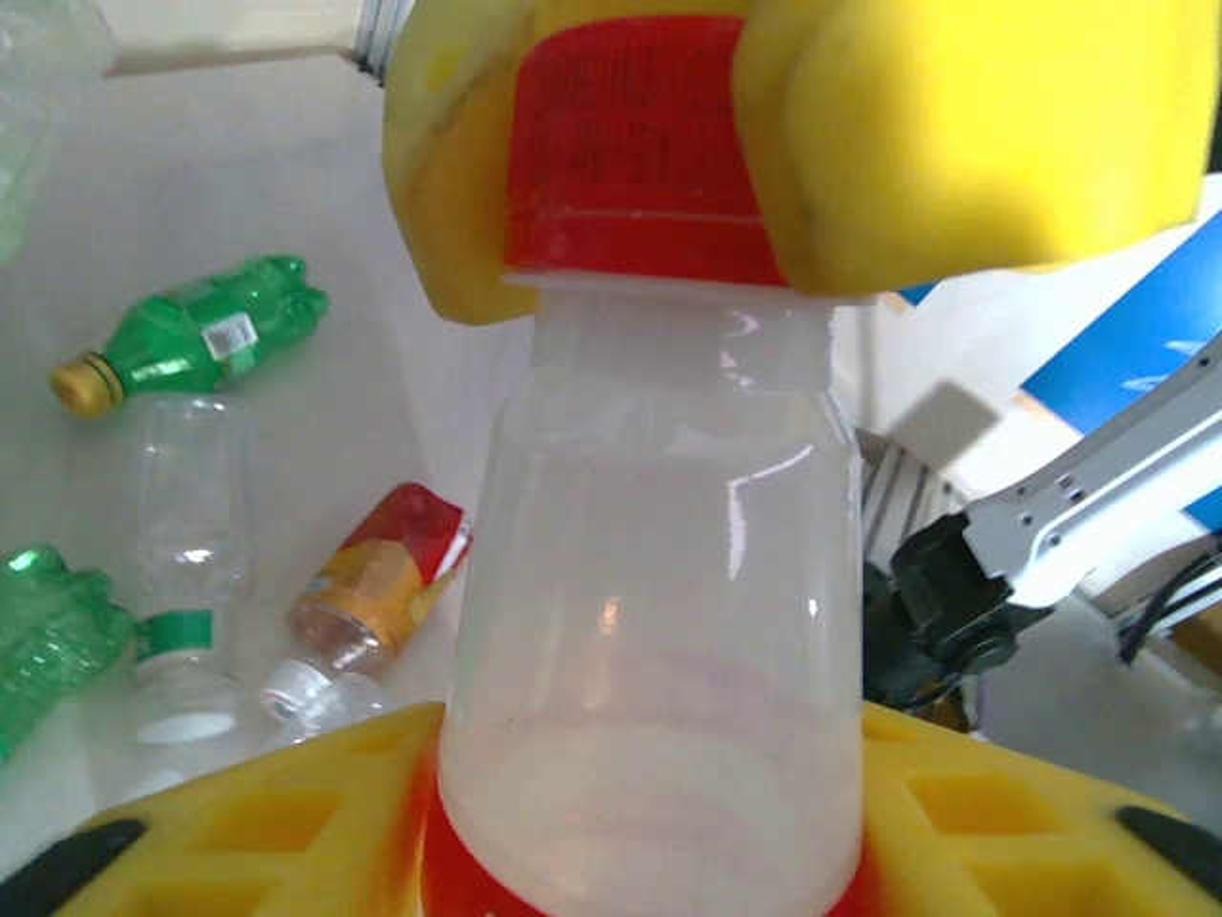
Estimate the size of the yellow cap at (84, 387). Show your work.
Physical size ~ 2.9 cm
Opposite edges: (60, 400), (113, 373)
Apparent size = sqrt((113 - 60)**2 + (400 - 373)**2) = 59 px
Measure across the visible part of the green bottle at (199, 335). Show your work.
Physical size ~ 16.0 cm
Opposite edges: (53, 390), (320, 291)
Apparent size = sqrt((320 - 53)**2 + (390 - 291)**2) = 285 px
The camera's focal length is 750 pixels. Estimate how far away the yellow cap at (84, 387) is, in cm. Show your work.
Distance from the camera = focal length * physical size / apparent size = 750 * 2.9 / 59 = 36.9 cm
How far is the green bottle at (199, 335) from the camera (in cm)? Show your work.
Distance from the camera = focal length * physical size / apparent size = 750 * 16.0 / 285 = 42.1 cm
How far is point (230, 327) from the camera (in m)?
0.427
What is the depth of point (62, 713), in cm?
31.8
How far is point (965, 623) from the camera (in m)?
0.445
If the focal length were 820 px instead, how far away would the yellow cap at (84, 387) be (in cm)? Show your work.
Distance from the camera = focal length * physical size / apparent size = 820 * 2.9 / 59 = 40.3 cm
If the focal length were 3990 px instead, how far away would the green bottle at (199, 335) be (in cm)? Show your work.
Distance from the camera = focal length * physical size / apparent size = 3990 * 16.0 / 285 = 224.0 cm
